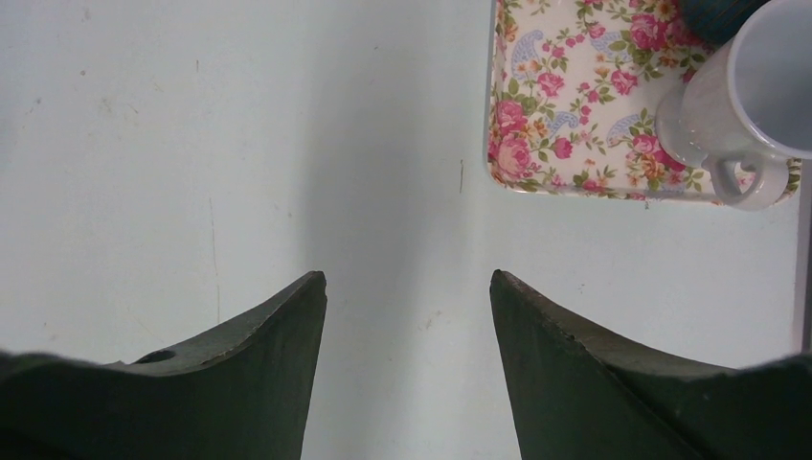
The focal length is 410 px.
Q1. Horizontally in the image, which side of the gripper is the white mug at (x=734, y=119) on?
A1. right

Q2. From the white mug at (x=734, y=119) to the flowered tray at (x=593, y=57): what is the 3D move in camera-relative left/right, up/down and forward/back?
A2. 30 millimeters left / 74 millimeters up / 98 millimeters forward

